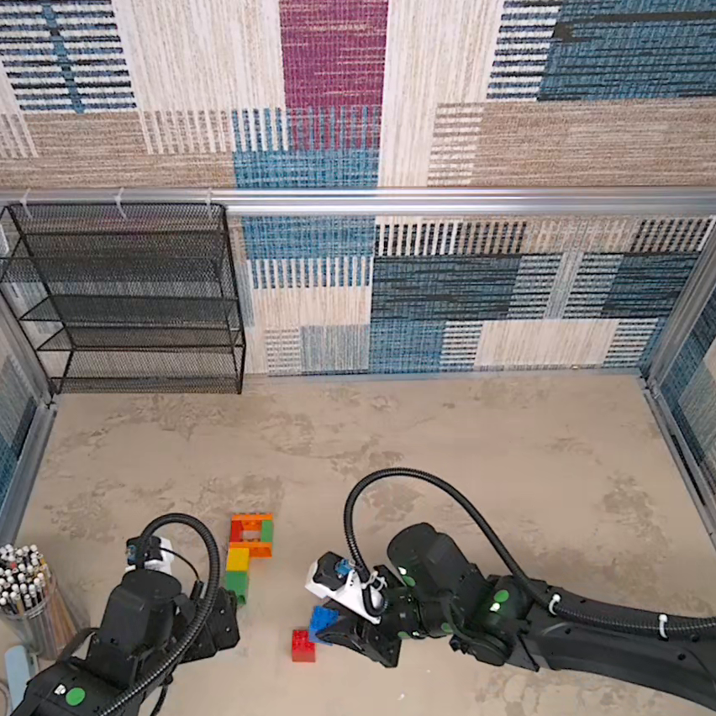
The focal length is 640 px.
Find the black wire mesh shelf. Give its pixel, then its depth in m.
(113, 297), 1.120 m
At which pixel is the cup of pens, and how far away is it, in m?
(17, 581), 0.767 m
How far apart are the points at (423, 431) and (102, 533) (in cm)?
58.0
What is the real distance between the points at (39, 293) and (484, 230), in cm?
75.6
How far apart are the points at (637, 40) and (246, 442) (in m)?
0.82
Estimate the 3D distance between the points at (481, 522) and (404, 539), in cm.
8.5
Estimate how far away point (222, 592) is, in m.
0.71
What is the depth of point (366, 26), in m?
0.79
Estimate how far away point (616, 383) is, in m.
1.22
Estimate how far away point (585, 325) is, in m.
1.20
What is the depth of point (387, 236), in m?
1.04
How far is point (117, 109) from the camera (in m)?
0.87
